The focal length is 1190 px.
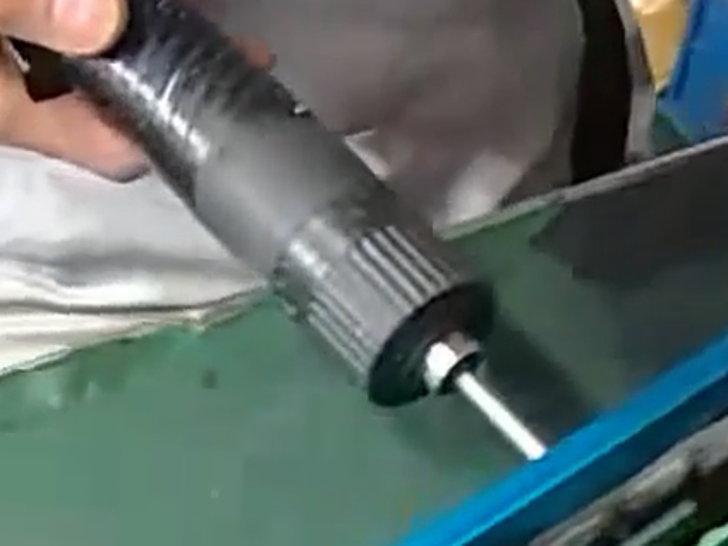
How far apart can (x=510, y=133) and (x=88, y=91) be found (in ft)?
0.623

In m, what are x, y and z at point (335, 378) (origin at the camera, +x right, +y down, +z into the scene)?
(-0.006, 0.023, 0.258)

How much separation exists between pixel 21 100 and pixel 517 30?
0.195 meters

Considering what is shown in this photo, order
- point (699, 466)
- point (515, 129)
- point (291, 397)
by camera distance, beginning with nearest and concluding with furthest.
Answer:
point (699, 466) → point (291, 397) → point (515, 129)

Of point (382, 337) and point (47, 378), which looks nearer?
point (382, 337)

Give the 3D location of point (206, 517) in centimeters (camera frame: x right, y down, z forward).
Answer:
(-3.2, 5.0, 24.2)

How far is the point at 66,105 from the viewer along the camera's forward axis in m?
0.298

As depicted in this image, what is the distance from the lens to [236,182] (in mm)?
246

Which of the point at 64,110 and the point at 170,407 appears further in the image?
the point at 64,110

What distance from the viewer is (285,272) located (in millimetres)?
235

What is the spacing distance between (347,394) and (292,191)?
47 millimetres

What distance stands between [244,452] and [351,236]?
0.054 metres

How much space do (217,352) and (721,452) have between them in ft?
0.358

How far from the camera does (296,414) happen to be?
0.835ft

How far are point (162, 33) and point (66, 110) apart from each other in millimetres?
45

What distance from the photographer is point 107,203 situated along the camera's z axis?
430 millimetres

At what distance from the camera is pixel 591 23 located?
0.420m

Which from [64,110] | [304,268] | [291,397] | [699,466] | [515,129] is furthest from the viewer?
[515,129]

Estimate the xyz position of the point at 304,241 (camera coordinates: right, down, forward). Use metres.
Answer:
(-0.012, -0.006, 0.235)

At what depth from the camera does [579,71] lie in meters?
0.421

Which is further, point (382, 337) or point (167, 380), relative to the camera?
point (167, 380)

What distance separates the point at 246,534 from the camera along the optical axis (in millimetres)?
238

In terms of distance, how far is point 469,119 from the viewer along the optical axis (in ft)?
1.417
